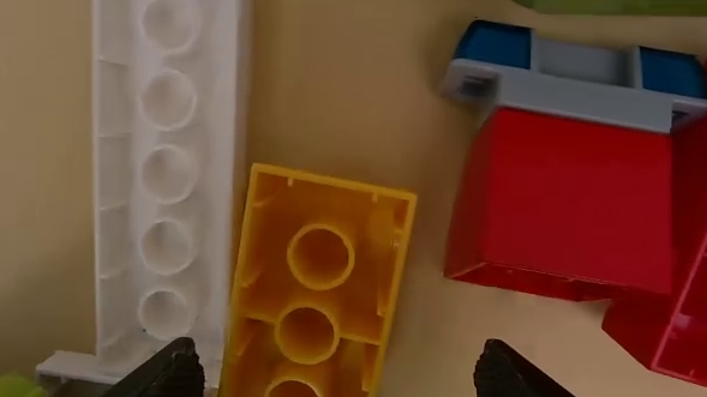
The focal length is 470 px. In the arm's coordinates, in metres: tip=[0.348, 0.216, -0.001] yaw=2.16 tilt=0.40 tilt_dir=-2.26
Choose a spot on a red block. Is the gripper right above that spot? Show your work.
Red block: pixel (562, 211)
Where the gripper would land: (337, 361)
Gap right in the picture ≈ 0.041 m
Gap up in the picture ≈ 0.031 m
Picture right, in the arm's axes = (cos(yaw), sin(yaw)) = (cos(2.16), sin(2.16)) = (-0.556, 0.831)
Picture up, in the arm's axes = (-sin(yaw), cos(yaw)) = (-0.831, -0.556)
Move = gap right × picture right + gap up × picture up = 0.041 × (-0.556, 0.831) + 0.031 × (-0.831, -0.556) = (-0.049, 0.017) m
Target = tip + move = (0.348, 0.216) + (-0.049, 0.017) = (0.299, 0.233) m
Length of the move = √((-0.049)² + 0.017²) = 0.052 m
Lined up (within 0.02 m)? 0.052 ≥ 0.02, so no
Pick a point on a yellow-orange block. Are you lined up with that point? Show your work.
Yellow-orange block: pixel (322, 251)
Where the gripper would land: (337, 361)
Gap right in the picture ≈ -0.004 m
Gap up in the picture ≈ 0.022 m
Picture right, in the arm's axes = (cos(yaw), sin(yaw)) = (cos(2.16), sin(2.16)) = (-0.556, 0.831)
Picture up, in the arm's axes = (-sin(yaw), cos(yaw)) = (-0.831, -0.556)
Move = gap right × picture right + gap up × picture up = -0.004 × (-0.556, 0.831) + 0.022 × (-0.831, -0.556) = (-0.016, -0.016) m
Target = tip + move = (0.348, 0.216) + (-0.016, -0.016) = (0.332, 0.200) m
Length of the move = √((-0.016)² + (-0.016)²) = 0.023 m
Lined up (within 0.02 m)? 0.023 ≥ 0.02, so no
